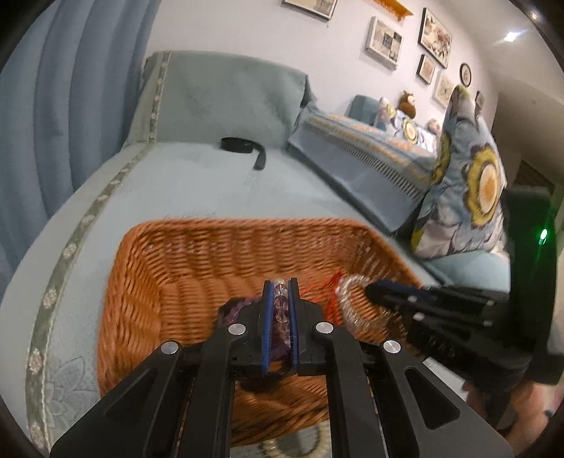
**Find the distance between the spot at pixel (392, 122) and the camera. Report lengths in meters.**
1.010 meters.

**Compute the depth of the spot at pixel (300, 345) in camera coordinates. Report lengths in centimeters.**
7.3 centimeters.

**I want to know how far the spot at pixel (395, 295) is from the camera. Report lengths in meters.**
0.149 meters.

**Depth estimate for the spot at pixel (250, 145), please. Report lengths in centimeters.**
85.8 centimeters.

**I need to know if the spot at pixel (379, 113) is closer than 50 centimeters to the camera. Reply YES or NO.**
NO.

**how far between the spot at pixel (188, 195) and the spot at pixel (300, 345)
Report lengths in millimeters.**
393 millimeters.

